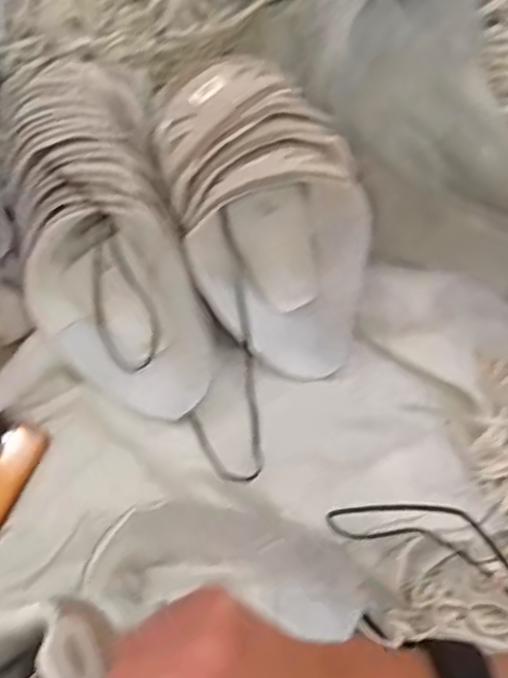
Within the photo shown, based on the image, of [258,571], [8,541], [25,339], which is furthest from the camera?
[25,339]

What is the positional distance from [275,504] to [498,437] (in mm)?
262

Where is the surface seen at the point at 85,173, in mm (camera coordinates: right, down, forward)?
(-175, -171, 699)

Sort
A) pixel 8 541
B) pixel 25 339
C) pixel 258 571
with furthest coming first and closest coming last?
pixel 25 339 → pixel 8 541 → pixel 258 571

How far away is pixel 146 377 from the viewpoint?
2.542 feet

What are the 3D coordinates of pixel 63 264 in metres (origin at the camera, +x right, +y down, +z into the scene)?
(-0.223, -0.086, 0.776)

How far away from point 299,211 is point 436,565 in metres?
0.42

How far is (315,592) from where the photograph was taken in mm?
610

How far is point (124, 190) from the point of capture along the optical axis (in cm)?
71.0

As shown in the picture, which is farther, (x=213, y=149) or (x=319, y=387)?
(x=319, y=387)

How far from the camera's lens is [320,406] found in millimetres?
802

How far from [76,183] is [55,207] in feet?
0.13

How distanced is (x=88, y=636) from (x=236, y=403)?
1.898 feet

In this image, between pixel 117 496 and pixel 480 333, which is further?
pixel 480 333

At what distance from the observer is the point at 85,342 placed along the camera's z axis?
783 mm

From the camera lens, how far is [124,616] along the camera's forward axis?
0.63m

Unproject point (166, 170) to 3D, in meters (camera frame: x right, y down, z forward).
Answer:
(-0.097, -0.182, 0.739)

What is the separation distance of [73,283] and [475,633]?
57.9cm

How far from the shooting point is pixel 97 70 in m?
0.84

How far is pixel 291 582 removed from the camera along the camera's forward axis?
2.006 feet

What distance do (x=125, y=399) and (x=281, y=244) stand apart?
0.26 meters

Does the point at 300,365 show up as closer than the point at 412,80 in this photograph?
No

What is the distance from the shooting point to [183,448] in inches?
29.17
